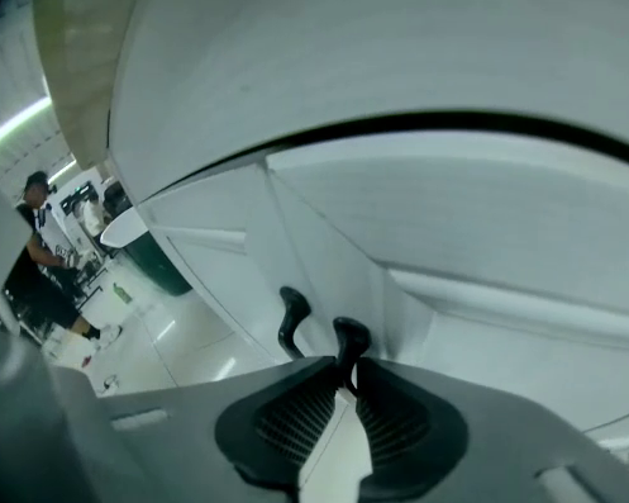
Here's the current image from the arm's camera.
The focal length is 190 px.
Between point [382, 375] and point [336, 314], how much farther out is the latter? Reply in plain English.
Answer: About 28mm further away.
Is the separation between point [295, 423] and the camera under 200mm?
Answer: Yep.
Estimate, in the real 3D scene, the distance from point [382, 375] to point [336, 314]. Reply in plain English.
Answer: I'd say 41mm.
